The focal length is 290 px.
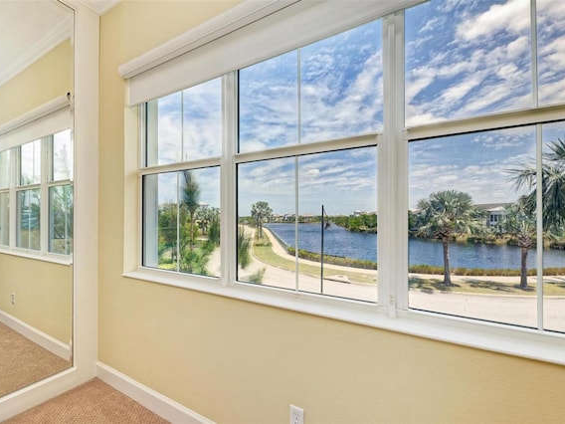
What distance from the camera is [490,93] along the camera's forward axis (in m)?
1.06

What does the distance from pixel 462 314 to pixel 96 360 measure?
8.31 feet

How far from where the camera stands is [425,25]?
3.87 feet

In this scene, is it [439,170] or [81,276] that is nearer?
[439,170]

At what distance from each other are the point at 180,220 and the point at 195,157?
0.44 meters

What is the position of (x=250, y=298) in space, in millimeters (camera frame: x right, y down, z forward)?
(-165, 443, 1523)

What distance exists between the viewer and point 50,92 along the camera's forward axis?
2164mm

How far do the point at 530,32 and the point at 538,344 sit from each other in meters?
1.05

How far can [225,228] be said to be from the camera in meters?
1.72

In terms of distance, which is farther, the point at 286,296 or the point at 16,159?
the point at 16,159

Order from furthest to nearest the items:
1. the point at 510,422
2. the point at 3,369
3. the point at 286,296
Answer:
the point at 3,369
the point at 286,296
the point at 510,422

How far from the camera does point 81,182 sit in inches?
86.8

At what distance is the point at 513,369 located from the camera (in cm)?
94

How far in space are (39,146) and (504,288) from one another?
9.45 ft

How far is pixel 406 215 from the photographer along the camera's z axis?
1.20 meters

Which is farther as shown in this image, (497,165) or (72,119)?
(72,119)

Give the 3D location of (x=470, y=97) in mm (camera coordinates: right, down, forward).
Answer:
(707, -431, 1092)

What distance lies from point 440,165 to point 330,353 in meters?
0.90

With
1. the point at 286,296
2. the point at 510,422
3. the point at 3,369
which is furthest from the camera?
the point at 3,369

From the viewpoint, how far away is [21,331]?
215 centimetres

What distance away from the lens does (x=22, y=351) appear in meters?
2.09

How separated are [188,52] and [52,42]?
1.21 m

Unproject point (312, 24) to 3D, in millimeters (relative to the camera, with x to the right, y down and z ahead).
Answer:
(136, -836, 1312)
